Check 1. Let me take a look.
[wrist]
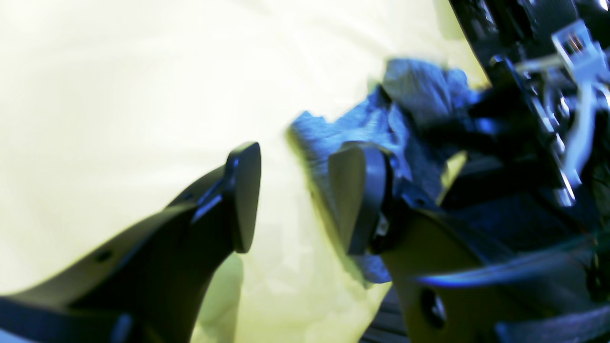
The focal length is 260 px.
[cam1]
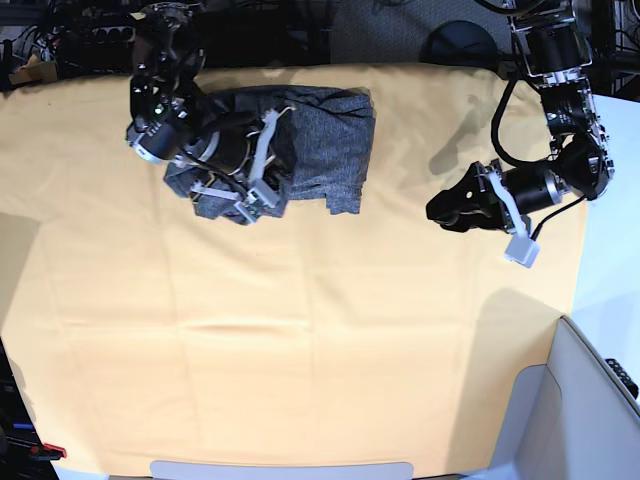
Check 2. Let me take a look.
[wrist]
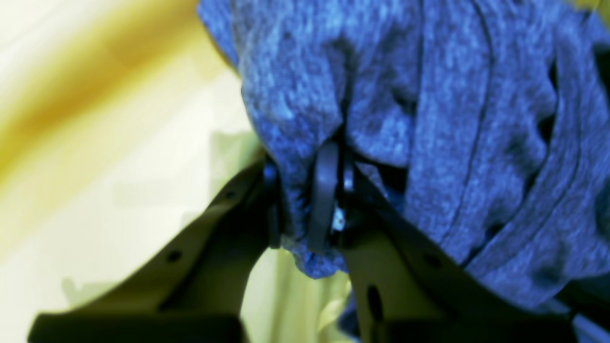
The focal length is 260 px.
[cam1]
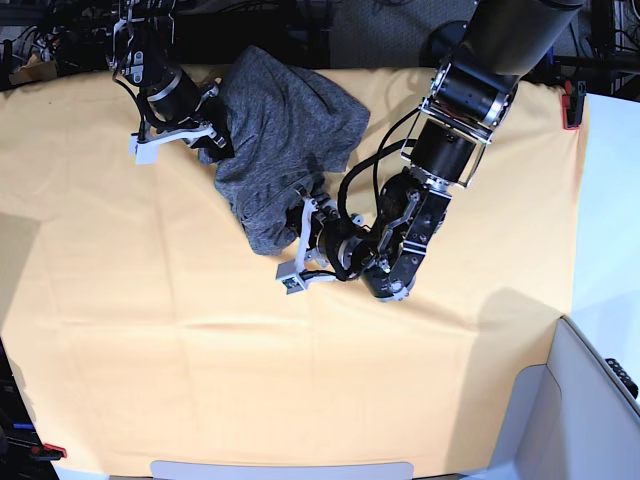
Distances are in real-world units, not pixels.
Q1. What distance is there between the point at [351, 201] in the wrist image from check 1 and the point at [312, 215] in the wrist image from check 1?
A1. 0.149 m.

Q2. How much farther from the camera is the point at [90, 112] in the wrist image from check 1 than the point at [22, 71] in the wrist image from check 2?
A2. 0.080 m.

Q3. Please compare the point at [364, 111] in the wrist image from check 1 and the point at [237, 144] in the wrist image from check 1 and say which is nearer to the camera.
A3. The point at [237, 144] in the wrist image from check 1.

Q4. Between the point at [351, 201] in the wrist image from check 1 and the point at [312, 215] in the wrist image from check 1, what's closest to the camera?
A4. The point at [351, 201] in the wrist image from check 1.

